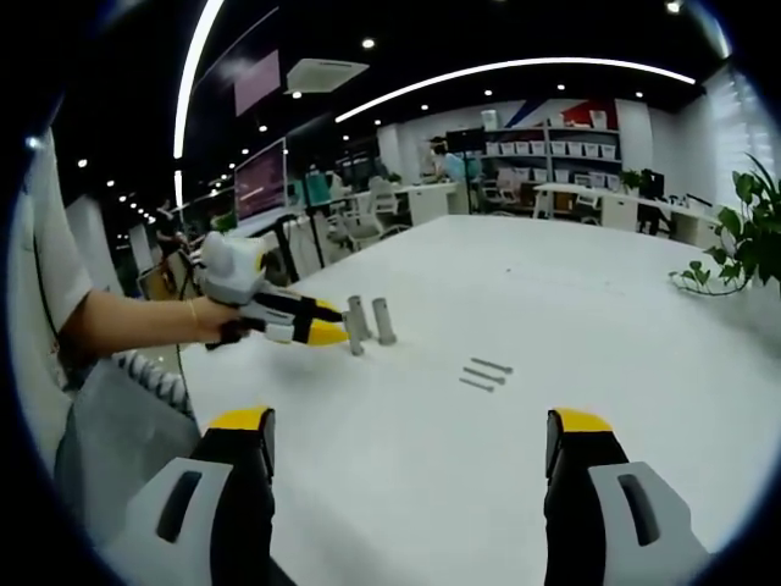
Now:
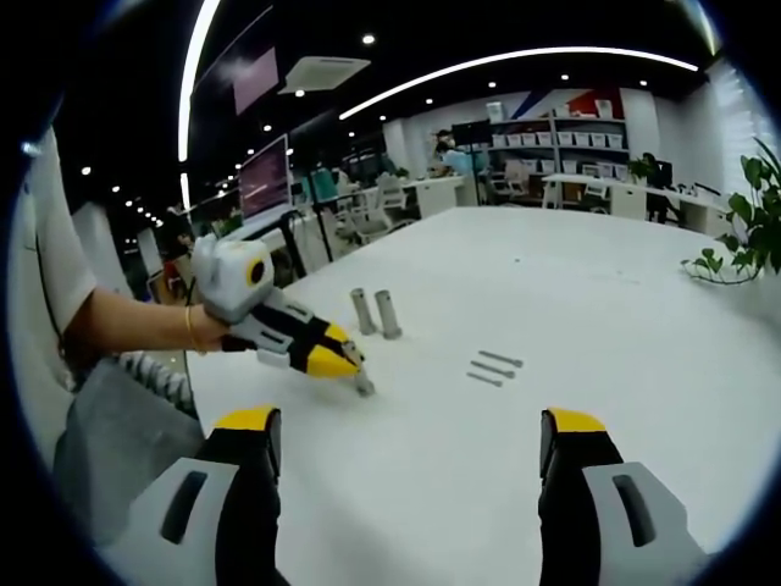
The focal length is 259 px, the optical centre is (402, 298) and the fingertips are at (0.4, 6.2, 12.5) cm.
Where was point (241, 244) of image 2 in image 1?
[246, 239]
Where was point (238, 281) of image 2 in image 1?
[249, 268]
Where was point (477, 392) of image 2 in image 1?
[469, 398]
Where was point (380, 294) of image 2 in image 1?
[376, 302]
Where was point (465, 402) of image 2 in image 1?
[458, 406]
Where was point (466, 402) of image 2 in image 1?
[460, 406]
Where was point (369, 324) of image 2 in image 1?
[364, 330]
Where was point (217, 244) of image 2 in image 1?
[225, 238]
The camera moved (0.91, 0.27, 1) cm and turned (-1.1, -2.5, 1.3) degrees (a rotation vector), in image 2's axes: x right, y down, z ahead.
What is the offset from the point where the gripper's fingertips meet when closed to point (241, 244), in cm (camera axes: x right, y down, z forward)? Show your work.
In image 1: (246, 239)
Lens distortion: too large to triangulate
Depth ≈ 21.0 cm
Right of the camera ≈ -15.5 cm
Down from the camera ≈ -5.2 cm
Offset = (right, down, depth) − fingertips = (-15.5, -5.2, 21.0) − (0.4, 6.2, 12.5) = (-15.9, -11.4, 8.5) cm
Between the fingers? no
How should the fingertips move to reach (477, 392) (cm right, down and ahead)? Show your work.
In image 1: (469, 398)
Lens distortion: small
With the camera's turn undone = (469, 398) rotated by (1.1, 2.5, -1.3) degrees = (483, 392)
Disparity in x = 483 − 477 = 6 px, too small to triangulate
Depth ≈ 23.7 cm
Right of the camera ≈ 7.4 cm
Down from the camera ≈ 9.3 cm
Offset = (right, down, depth) − fingertips = (7.4, 9.3, 23.7) − (0.4, 6.2, 12.5) = (7.0, 3.1, 11.2) cm
Between the fingers? no
